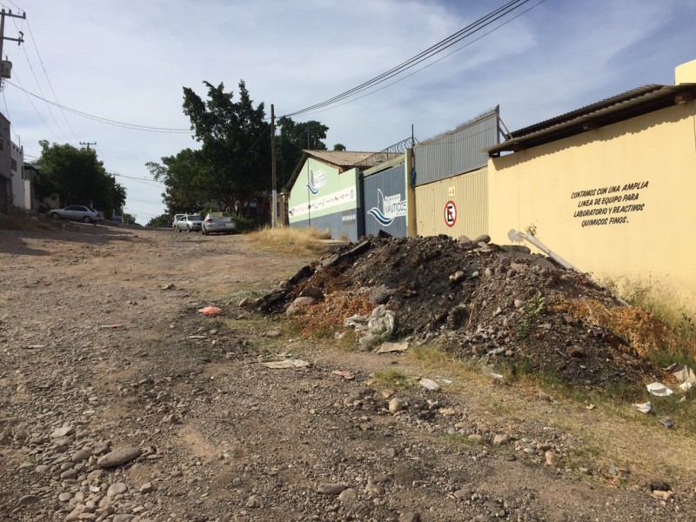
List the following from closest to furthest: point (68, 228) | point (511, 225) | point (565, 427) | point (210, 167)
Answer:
point (565, 427), point (511, 225), point (68, 228), point (210, 167)

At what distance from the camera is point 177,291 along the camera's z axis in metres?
10.9

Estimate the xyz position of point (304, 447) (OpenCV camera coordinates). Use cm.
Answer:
(-32, 137, 385)

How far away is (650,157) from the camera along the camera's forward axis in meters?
7.32

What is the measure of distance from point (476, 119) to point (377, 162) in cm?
1022

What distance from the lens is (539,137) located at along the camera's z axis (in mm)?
9352

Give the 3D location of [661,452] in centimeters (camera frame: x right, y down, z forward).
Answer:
(238, 146, 397)

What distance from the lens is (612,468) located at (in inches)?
142

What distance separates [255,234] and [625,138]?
801 inches

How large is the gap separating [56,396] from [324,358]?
285cm

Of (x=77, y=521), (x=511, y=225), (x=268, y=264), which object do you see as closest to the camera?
(x=77, y=521)

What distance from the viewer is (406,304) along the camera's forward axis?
303 inches

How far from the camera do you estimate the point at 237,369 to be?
19.3 feet

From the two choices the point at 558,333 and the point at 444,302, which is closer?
the point at 558,333

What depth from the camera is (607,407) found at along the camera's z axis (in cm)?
491

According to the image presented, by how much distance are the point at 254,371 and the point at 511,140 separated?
6.70 metres

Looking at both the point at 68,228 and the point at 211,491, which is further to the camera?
the point at 68,228

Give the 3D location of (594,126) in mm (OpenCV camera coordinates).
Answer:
(3867, -2107, 8211)

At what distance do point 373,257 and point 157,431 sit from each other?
20.1 ft

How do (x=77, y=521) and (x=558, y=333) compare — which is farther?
(x=558, y=333)

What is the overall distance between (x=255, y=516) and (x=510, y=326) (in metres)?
4.25

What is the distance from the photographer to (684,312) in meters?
6.67

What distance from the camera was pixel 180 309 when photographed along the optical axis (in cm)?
905
